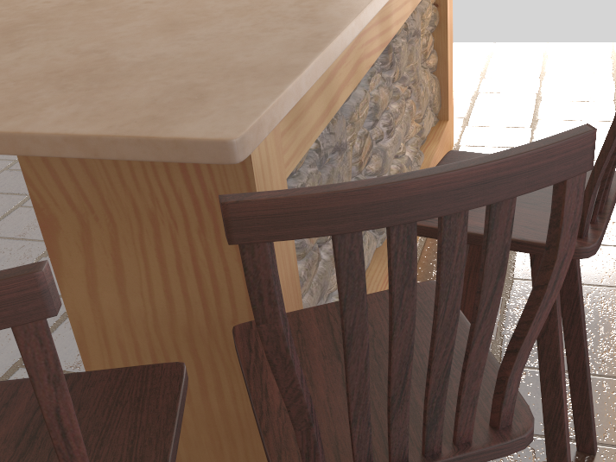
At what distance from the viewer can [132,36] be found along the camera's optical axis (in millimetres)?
1598

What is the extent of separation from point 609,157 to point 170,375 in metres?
0.87

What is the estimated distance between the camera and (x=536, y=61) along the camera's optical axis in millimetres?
5111

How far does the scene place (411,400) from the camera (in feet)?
3.76

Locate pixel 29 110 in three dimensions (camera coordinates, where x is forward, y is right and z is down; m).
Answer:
(1.24, -0.44, -0.19)

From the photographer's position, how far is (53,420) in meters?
0.75

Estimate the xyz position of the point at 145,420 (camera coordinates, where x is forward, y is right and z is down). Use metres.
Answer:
(1.17, -0.25, 0.29)

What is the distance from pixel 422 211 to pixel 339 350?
0.55 meters

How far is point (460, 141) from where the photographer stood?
13.4ft

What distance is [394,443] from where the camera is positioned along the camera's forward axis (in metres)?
1.01

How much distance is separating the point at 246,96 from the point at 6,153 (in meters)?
0.37

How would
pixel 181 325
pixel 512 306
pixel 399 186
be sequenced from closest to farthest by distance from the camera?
pixel 399 186 → pixel 181 325 → pixel 512 306

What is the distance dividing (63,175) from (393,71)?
1496mm

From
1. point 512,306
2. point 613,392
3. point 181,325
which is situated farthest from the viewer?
point 512,306

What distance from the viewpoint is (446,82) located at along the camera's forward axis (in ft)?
12.2

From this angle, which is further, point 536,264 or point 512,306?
point 512,306

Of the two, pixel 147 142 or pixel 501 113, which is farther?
pixel 501 113

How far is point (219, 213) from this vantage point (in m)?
1.56

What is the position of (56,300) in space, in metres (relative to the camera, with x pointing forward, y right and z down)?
(0.69, -0.22, 0.06)

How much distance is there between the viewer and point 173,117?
115cm

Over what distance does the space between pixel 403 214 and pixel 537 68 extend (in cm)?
458

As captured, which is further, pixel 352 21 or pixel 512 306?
pixel 512 306
